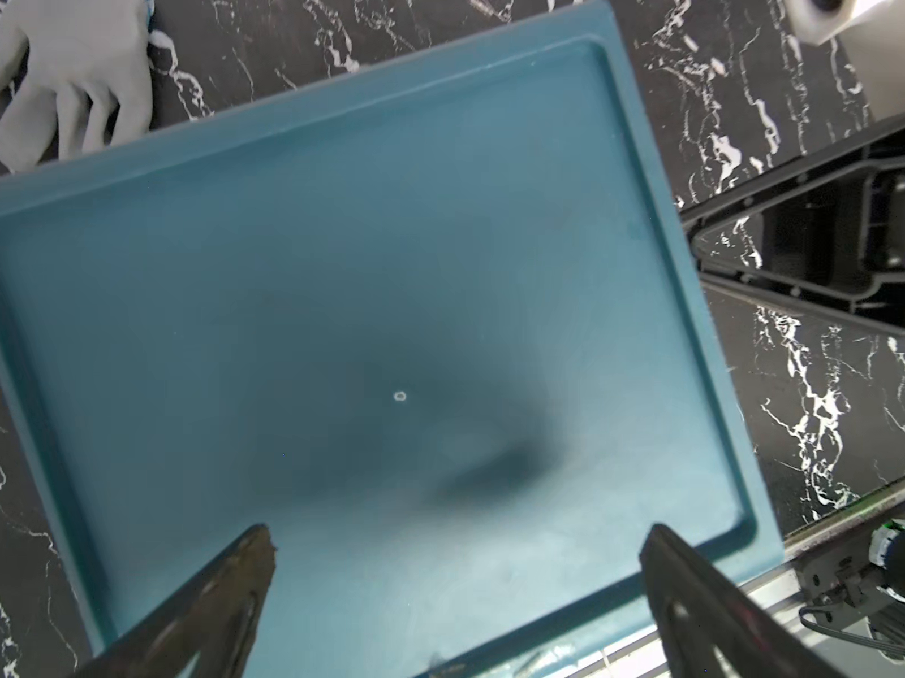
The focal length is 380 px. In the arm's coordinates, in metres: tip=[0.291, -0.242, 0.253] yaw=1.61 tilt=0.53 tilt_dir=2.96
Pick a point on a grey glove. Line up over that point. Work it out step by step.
Grey glove: pixel (86, 38)
Going straight down, the gripper lands at: (453, 512)
Gap right in the image ≈ -0.262 m
Gap up in the image ≈ 0.271 m
Image right, in the arm's axes = (cos(yaw), sin(yaw)) = (cos(1.61), sin(1.61)) = (-0.039, 0.999)
Image up, in the arm's axes = (-sin(yaw), cos(yaw)) = (-0.999, -0.039)
Move = gap right × image right + gap up × image up = -0.262 × (-0.039, 0.999) + 0.271 × (-0.999, -0.039) = (-0.261, -0.272) m
Target = tip + move = (0.291, -0.242) + (-0.261, -0.272) = (0.030, -0.514) m
Distance to move = √((-0.261)² + (-0.272)²) = 0.377 m
Lined up before moving (within 0.02 m)? 0.377 ≥ 0.02, so no
